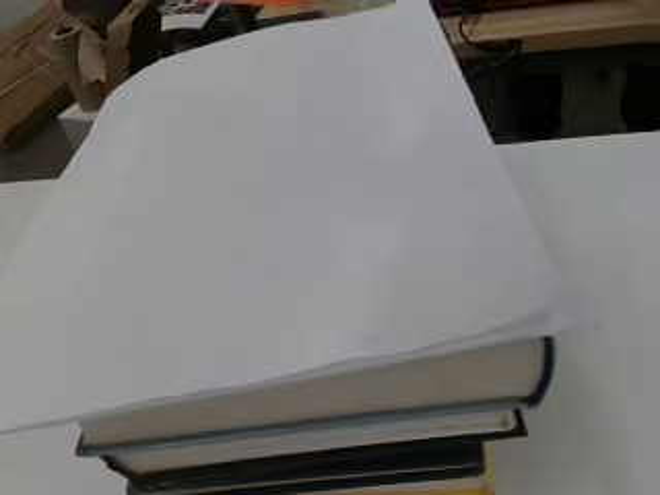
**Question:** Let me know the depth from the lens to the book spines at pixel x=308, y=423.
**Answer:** 233mm.

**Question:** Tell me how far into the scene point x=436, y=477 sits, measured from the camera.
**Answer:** 263mm.

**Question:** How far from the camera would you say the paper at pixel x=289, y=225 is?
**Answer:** 257mm.

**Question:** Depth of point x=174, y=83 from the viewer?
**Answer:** 382mm.

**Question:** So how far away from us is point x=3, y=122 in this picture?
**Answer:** 2351mm.

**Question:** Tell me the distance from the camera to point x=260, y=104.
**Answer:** 340mm.

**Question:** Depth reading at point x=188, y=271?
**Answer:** 249mm.

